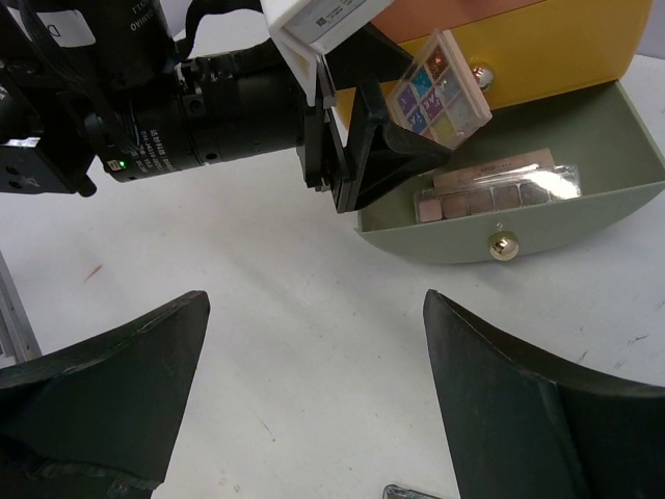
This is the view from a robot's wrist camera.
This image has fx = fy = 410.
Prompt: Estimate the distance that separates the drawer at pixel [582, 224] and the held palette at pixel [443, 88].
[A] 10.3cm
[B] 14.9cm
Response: B

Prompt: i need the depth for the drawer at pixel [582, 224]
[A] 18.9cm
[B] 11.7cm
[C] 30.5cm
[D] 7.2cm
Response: C

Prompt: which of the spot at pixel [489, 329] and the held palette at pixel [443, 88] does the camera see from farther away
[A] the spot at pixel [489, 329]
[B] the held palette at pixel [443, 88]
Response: B

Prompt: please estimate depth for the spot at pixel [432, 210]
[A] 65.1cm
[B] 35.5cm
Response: B

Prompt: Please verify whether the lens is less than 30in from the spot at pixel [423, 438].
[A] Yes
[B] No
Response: A

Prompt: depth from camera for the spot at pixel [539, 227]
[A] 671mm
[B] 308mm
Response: B

